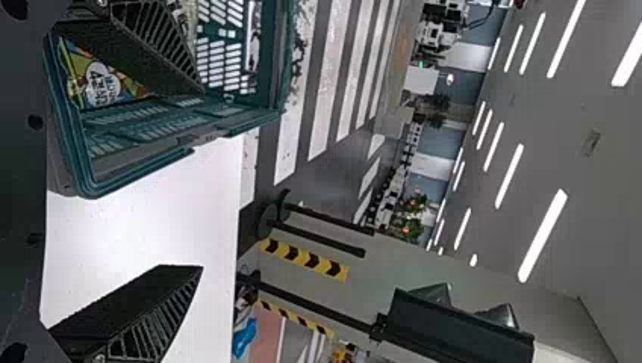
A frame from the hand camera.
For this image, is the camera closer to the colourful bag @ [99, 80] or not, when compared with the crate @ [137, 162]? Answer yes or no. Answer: No
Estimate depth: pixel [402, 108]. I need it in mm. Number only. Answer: 8084
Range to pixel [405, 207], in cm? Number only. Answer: 1095.3
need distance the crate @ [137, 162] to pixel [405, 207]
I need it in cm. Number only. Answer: 1113.3
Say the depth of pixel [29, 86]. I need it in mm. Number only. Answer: 129
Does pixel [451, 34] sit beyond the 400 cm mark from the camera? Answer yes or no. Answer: Yes
